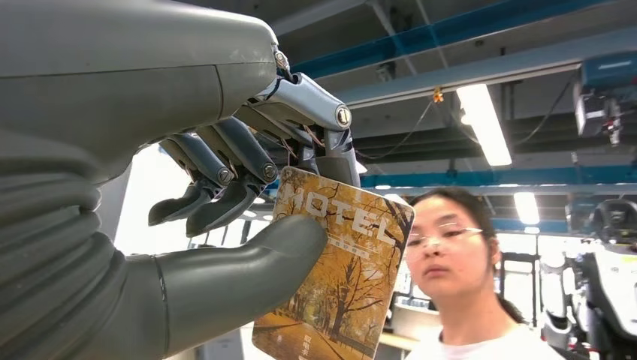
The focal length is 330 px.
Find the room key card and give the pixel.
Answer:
[338, 271]

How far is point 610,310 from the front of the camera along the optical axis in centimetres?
130.3

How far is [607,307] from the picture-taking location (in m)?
1.310

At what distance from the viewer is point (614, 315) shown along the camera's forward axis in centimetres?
128.9
